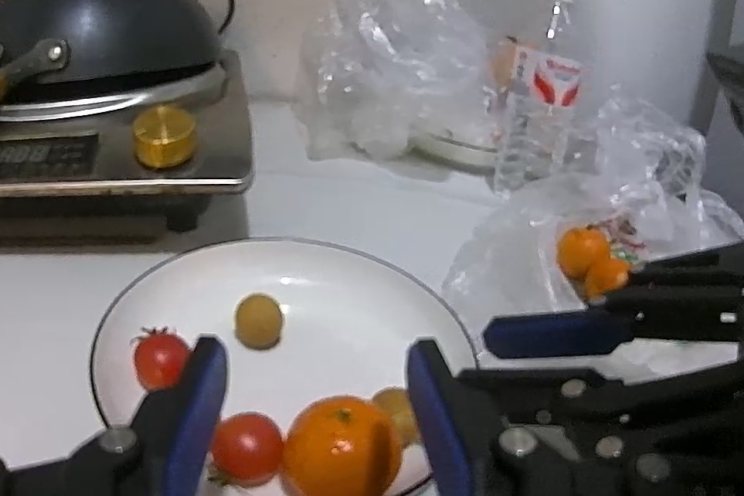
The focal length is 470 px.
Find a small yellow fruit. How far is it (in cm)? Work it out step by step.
Pixel: (259, 318)
Opposite edges: (259, 293), (259, 349)
Size in the image = 349 - 293 = 56 px
Actual size ≈ 2.8 cm
Distance = focal length * actual size / size in the image = 470 * 2.8 / 56 = 23.5 cm
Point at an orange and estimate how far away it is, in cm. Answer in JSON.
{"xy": [344, 450], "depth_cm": 14.5}
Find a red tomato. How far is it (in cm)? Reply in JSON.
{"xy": [246, 450], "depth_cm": 15.9}
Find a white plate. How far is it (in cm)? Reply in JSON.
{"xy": [353, 311], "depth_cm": 26.4}
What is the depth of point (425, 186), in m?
0.46
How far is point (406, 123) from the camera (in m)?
0.47
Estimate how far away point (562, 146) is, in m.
0.41
